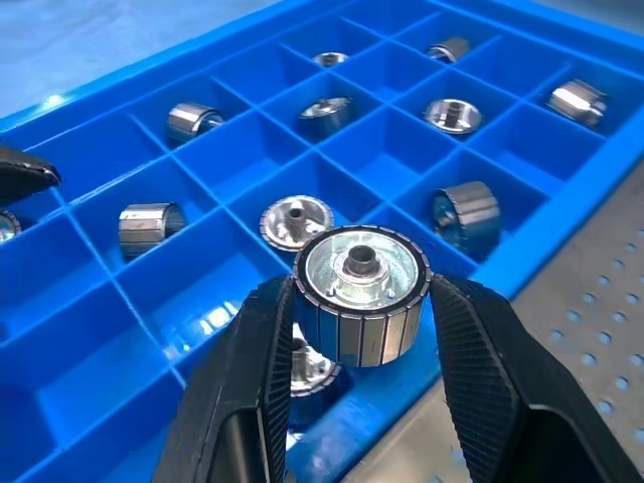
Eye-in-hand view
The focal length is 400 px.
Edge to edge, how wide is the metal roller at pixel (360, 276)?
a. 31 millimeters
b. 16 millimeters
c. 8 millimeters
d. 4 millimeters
a.

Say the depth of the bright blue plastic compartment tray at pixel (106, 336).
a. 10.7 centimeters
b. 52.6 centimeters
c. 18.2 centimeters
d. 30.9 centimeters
c.

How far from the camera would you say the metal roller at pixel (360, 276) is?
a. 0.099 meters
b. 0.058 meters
a.

